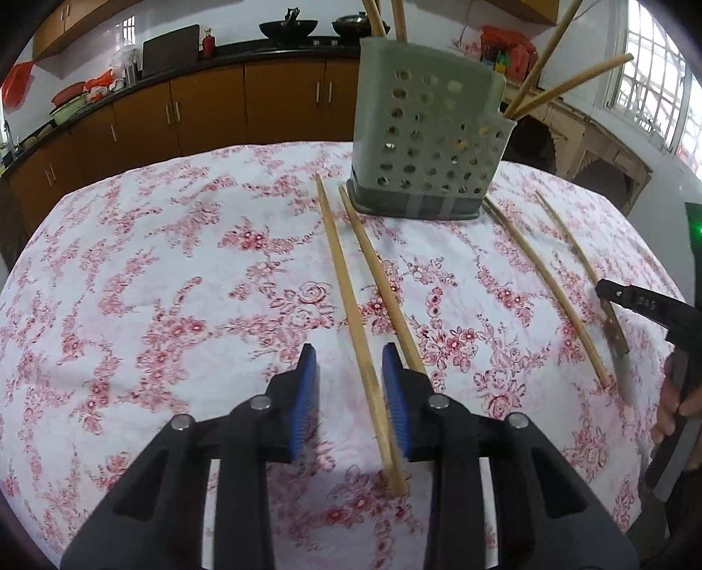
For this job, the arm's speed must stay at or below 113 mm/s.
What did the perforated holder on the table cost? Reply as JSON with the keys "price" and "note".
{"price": null, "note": "The price can't be told from the photo."}
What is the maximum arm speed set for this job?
113 mm/s
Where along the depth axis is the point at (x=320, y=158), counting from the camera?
~28.7 cm
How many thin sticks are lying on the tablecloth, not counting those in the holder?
There are four sticks lying on the tablecloth.
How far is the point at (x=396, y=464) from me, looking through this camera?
~10.4 cm
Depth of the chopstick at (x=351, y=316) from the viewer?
~15.5 cm
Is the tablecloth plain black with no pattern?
No, the tablecloth is white with a reddish floral pattern.
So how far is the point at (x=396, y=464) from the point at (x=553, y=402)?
~11.1 cm
